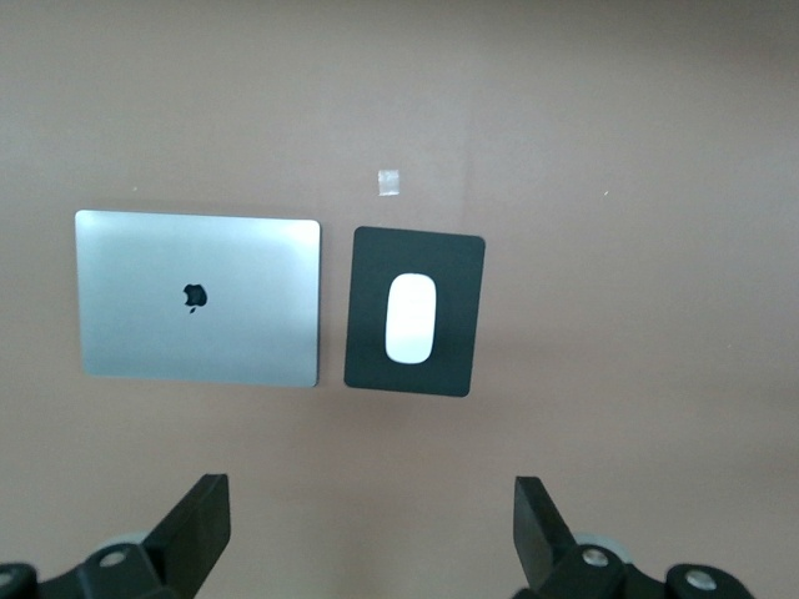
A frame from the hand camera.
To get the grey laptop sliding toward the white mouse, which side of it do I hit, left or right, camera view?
Left

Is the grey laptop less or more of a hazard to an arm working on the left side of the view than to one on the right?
More

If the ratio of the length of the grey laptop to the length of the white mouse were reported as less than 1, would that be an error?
Yes

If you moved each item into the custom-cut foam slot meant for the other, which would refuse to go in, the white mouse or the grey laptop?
The grey laptop

